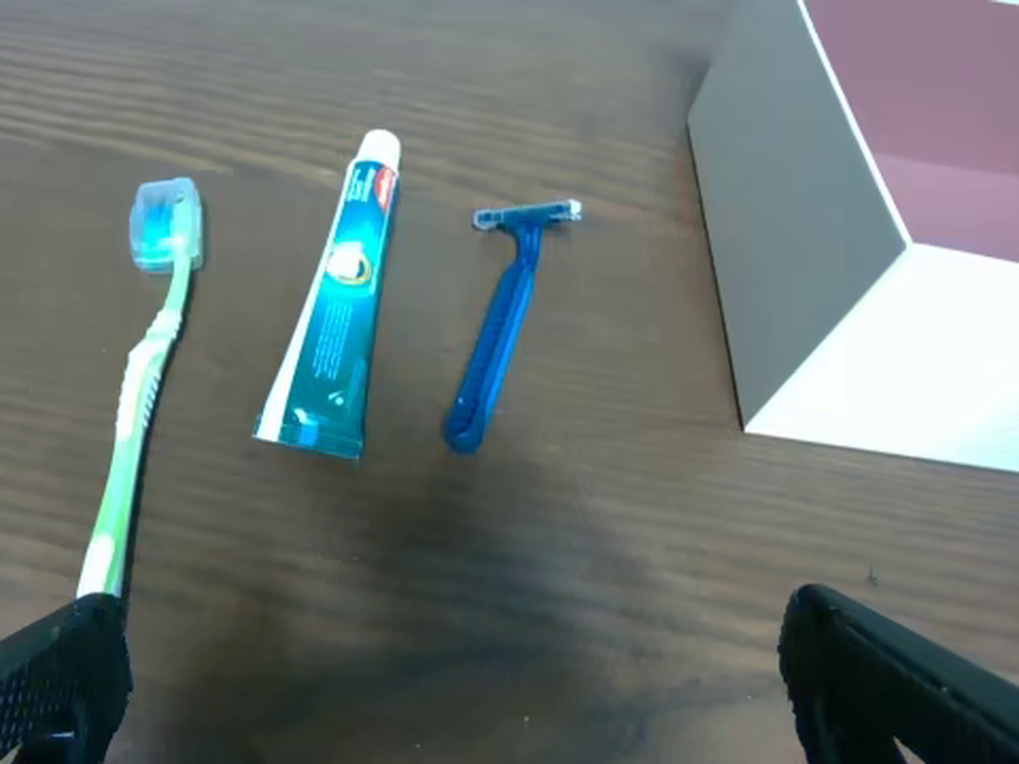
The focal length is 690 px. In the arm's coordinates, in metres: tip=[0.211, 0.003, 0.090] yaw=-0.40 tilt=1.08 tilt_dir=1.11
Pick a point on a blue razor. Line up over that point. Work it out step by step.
Blue razor: pixel (519, 221)
Going straight down, the gripper lands at: (384, 741)
Gap right in the image ≈ 0.043 m
Gap up in the image ≈ 0.194 m
Image right, in the arm's axes = (cos(yaw), sin(yaw)) = (cos(-0.40), sin(-0.40)) = (0.921, -0.389)
Image up, in the arm's axes = (-sin(yaw), cos(yaw)) = (0.389, 0.921)
Move = gap right · image right + gap up · image up = 0.043 · (0.921, -0.389) + 0.194 · (0.389, 0.921) = (0.115, 0.162) m
Goal = tip + move = (0.211, 0.003) + (0.115, 0.162) = (0.326, 0.165) m
Length of the move = √(0.115² + 0.162²) = 0.199 m
Lined up already (within 0.02 m)? 0.199 ≥ 0.02, so no
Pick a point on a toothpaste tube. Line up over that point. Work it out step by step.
Toothpaste tube: pixel (313, 417)
Going straight down, the gripper lands at: (384, 741)
Gap right in the image ≈ -0.029 m
Gap up in the image ≈ 0.091 m
Image right, in the arm's axes = (cos(yaw), sin(yaw)) = (cos(-0.40), sin(-0.40)) = (0.921, -0.389)
Image up, in the arm's axes = (-sin(yaw), cos(yaw)) = (0.389, 0.921)
Move = gap right · image right + gap up · image up = -0.029 · (0.921, -0.389) + 0.091 · (0.389, 0.921) = (0.009, 0.095) m
Goal = tip + move = (0.211, 0.003) + (0.009, 0.095) = (0.220, 0.098) m
Length of the move = √(0.009² + 0.095²) = 0.095 m
Lined up already (within 0.02 m)? 0.095 ≥ 0.02, so no
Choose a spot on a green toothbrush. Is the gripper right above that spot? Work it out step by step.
Green toothbrush: pixel (166, 213)
Going straight down, the gripper lands at: (384, 741)
Gap right in the image ≈ -0.093 m
Gap up in the image ≈ 0.171 m
Image right, in the arm's axes = (cos(yaw), sin(yaw)) = (cos(-0.40), sin(-0.40)) = (0.921, -0.389)
Image up, in the arm's axes = (-sin(yaw), cos(yaw)) = (0.389, 0.921)
Move = gap right · image right + gap up · image up = -0.093 · (0.921, -0.389) + 0.171 · (0.389, 0.921) = (-0.019, 0.194) m
Goal = tip + move = (0.211, 0.003) + (-0.019, 0.194) = (0.192, 0.197) m
Length of the move = √((-0.019)² + 0.194²) = 0.195 m
Lined up (within 0.02 m)? 0.195 ≥ 0.02, so no
